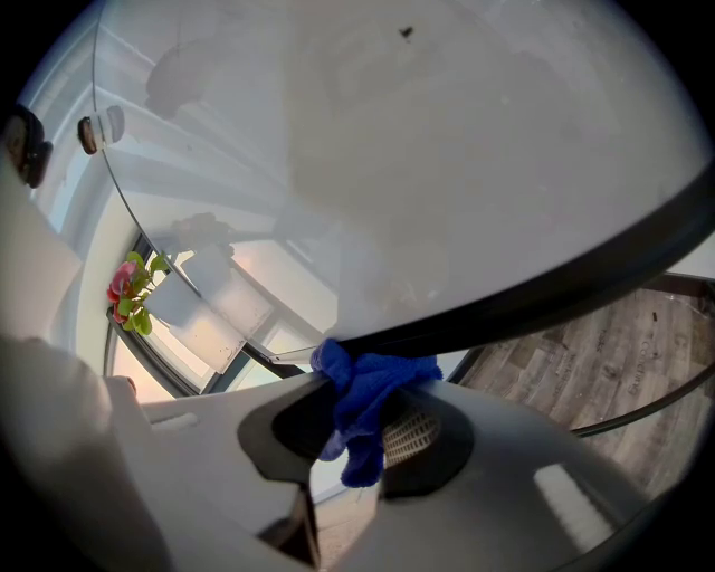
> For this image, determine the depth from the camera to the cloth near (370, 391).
Approximately 8.2 cm.
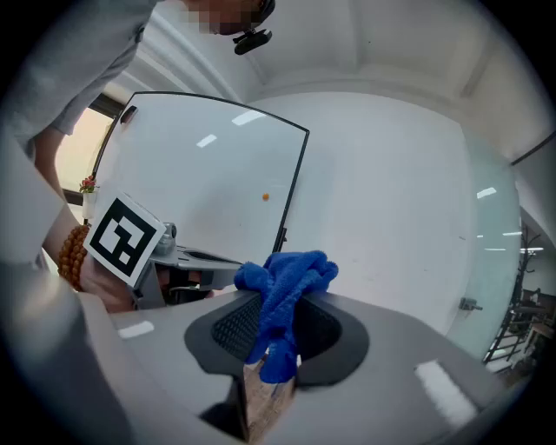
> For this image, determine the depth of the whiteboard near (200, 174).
Approximately 54.5 cm.
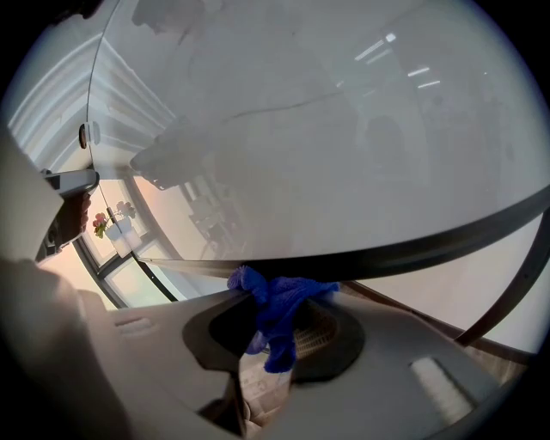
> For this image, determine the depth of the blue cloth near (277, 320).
Approximately 8.5 cm.
